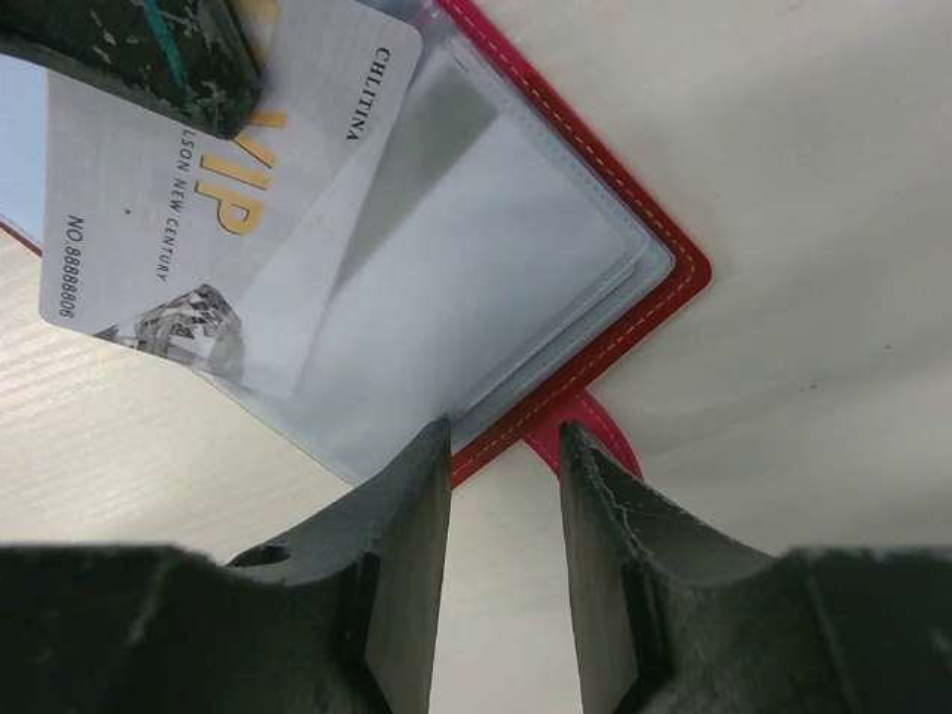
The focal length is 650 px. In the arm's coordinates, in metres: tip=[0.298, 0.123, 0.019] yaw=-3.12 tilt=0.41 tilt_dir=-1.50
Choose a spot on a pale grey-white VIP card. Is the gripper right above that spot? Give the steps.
Pale grey-white VIP card: at (200, 223)
Where the gripper would land: (503, 423)
Gap right in the picture ≈ -0.060 m
Gap up in the picture ≈ 0.048 m
Picture right, in the arm's axes = (cos(yaw), sin(yaw)) = (cos(-3.12), sin(-3.12)) = (-1.000, -0.022)
Picture up, in the arm's axes = (-sin(yaw), cos(yaw)) = (0.022, -1.000)
Move = gap right × picture right + gap up × picture up = -0.060 × (-1.000, -0.022) + 0.048 × (0.022, -1.000) = (0.061, -0.047) m
Target = tip + move = (0.298, 0.123) + (0.061, -0.047) = (0.359, 0.076) m
Length of the move = √(0.061² + (-0.047)²) = 0.077 m
Lined up (within 0.02 m)? 0.077 ≥ 0.02, so no
